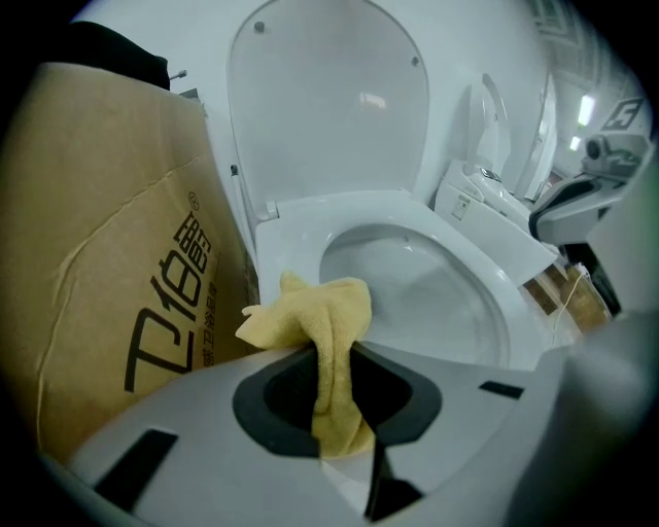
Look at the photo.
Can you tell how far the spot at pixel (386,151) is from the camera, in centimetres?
roughly 24.8 cm
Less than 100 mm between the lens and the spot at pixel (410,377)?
yes
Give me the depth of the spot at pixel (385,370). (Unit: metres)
roughly 0.062 m
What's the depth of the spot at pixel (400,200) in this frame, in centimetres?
roughly 29.4 cm
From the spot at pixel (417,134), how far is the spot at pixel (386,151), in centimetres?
roughly 8.8 cm
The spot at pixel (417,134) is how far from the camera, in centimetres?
roughly 23.6 cm
